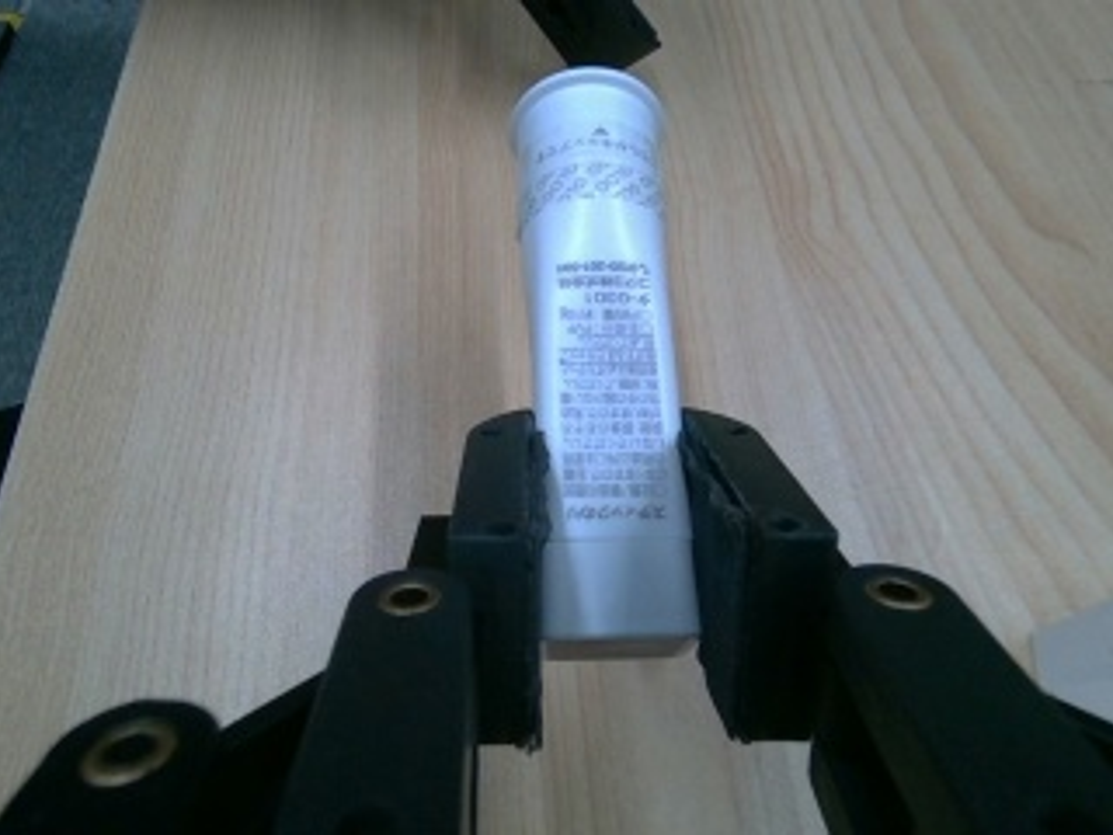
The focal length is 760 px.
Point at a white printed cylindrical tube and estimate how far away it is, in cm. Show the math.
Position in the image: (586, 120)
Endpoints: (585, 70), (622, 657)
Size in pixels = √((622 − 585)² + (657 − 70)²) = 588 px
Actual size ≈ 7.6 cm
Depth = focal length × actual size / size in pixels = 760 × 7.6 / 588 = 9.8 cm
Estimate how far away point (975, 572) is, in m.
0.152
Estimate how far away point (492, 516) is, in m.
0.076
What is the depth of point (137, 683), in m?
0.132
